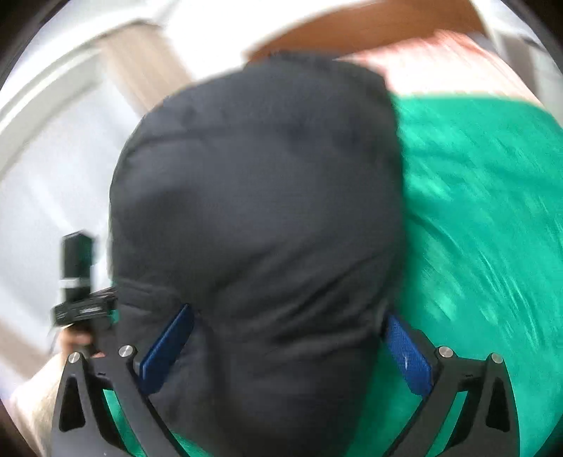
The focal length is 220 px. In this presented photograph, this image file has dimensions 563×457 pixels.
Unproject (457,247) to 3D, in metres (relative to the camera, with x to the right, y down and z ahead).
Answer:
(0.195, 0.008, 0.187)

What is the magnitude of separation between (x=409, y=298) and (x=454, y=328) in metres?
0.058

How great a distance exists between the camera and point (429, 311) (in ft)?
0.525

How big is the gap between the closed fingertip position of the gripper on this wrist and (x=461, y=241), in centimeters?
21.5

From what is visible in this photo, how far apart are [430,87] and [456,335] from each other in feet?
3.253

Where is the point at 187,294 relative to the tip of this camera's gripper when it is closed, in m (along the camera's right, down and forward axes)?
(-0.056, -0.006, -0.020)

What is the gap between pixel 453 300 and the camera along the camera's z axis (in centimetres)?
15.6

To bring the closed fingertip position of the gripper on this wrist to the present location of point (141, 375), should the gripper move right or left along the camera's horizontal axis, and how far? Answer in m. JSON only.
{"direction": "left", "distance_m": 0.055}

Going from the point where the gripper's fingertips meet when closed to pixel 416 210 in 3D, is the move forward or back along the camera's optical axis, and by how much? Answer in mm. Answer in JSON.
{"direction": "forward", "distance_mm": 123}

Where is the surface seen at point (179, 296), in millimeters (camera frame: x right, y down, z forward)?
(-61, 33, 110)

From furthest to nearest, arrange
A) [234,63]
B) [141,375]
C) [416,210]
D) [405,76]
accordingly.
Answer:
[234,63], [405,76], [416,210], [141,375]

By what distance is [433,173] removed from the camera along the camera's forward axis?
0.282 metres

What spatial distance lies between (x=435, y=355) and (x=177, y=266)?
13.4 cm

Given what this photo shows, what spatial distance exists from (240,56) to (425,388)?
2.195 m

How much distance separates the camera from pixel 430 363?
0.061m

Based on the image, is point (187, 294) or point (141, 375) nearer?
point (141, 375)

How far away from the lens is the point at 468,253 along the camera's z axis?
177mm

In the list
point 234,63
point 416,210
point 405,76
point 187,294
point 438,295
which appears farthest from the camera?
point 234,63

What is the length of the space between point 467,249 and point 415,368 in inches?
7.60

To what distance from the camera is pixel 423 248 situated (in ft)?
0.674

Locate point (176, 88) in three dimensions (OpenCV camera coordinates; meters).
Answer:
(-1.068, -1.478, 1.519)

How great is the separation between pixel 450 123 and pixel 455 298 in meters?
0.458

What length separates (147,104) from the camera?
4.649ft

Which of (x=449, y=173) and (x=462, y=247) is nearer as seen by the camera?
(x=462, y=247)

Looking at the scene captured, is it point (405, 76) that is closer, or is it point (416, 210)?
point (416, 210)

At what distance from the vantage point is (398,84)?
715 millimetres

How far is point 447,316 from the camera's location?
150 mm
